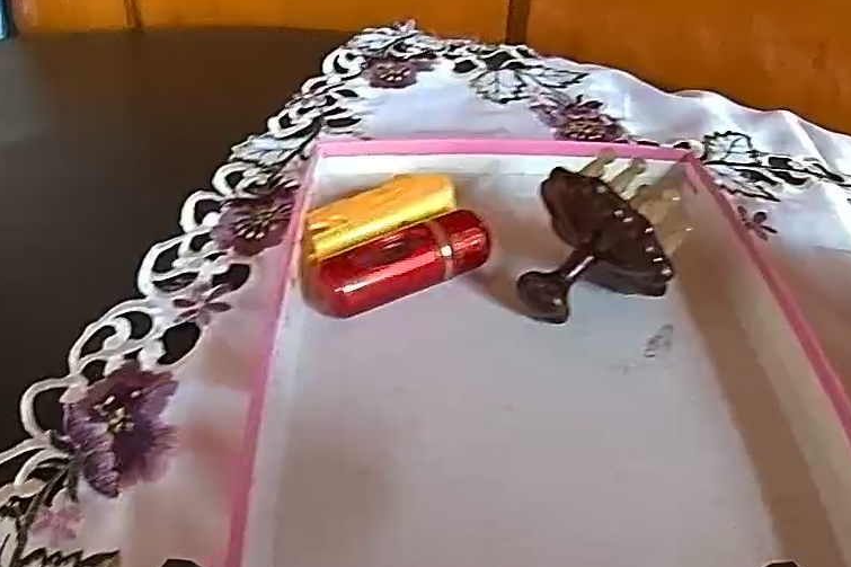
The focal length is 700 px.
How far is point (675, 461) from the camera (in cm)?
22.1
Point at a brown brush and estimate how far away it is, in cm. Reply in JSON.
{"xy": [603, 248], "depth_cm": 24.7}
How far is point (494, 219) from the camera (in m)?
0.306
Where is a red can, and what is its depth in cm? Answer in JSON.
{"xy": [397, 276], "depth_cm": 25.3}
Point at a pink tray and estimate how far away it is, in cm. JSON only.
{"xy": [248, 485], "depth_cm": 17.6}
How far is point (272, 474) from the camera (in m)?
0.206
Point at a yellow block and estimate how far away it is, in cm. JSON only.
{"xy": [380, 214], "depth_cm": 26.7}
